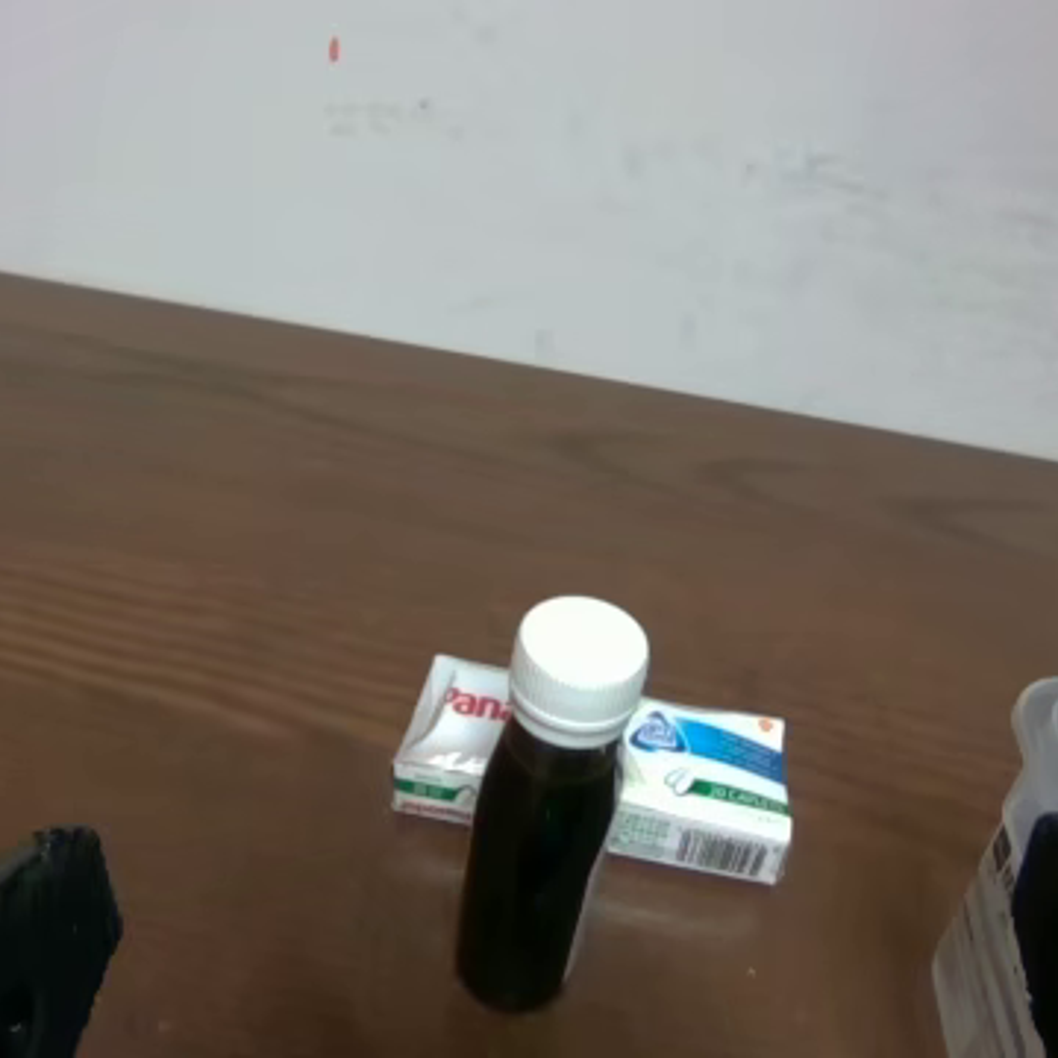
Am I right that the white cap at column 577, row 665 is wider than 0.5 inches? Yes
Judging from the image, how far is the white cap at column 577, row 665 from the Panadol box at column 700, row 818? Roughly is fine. 4 inches
